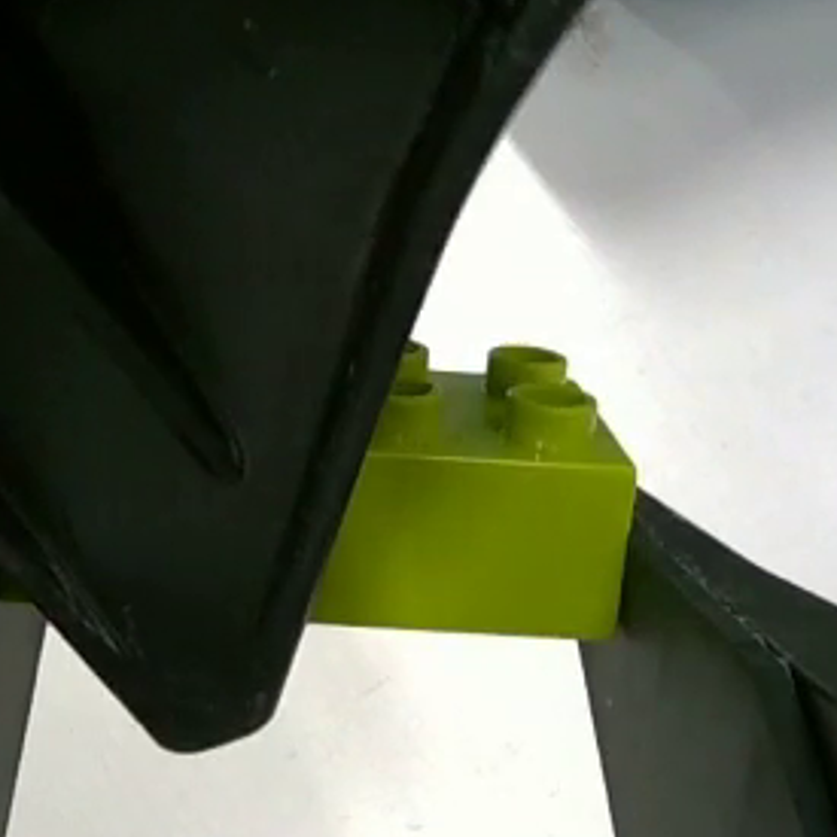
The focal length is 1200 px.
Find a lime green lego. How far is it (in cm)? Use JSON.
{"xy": [488, 515], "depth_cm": 11.9}
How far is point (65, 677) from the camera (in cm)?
11.2
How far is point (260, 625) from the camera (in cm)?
11.5
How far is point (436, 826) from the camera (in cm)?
30.0
